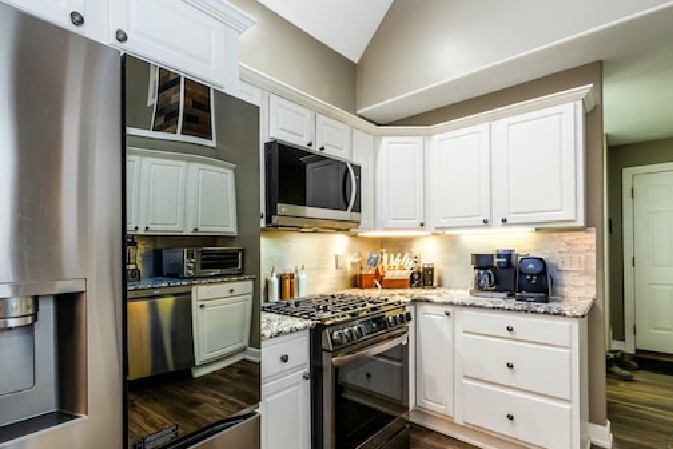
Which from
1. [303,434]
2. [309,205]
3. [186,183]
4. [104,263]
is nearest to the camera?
[104,263]

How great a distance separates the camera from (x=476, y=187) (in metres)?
2.96

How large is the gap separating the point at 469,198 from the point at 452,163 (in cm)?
31

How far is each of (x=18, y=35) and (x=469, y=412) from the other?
2894mm

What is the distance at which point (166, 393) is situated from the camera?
102 cm

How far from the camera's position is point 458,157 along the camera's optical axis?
10.0ft

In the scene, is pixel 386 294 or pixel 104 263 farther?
pixel 386 294

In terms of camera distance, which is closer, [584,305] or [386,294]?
[584,305]

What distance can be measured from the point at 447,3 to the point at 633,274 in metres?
4.07

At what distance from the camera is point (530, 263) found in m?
2.64

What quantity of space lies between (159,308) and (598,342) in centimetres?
289

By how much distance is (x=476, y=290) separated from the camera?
2.90m

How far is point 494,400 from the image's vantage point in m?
2.45

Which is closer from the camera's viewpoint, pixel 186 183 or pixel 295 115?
pixel 186 183

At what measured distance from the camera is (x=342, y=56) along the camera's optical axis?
334 cm

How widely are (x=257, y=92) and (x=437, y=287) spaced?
7.21 feet

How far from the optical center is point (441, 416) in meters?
2.68

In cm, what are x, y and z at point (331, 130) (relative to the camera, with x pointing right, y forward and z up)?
(-4, 276, 67)

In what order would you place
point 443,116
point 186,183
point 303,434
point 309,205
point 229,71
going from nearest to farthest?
point 186,183 → point 229,71 → point 303,434 → point 309,205 → point 443,116

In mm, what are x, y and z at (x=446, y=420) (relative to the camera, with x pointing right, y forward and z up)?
(781, 2696, -1407)

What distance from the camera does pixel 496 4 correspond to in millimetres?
2720

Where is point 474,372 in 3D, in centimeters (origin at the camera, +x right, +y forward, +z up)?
(91, 252, -98)

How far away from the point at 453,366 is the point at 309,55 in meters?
2.55
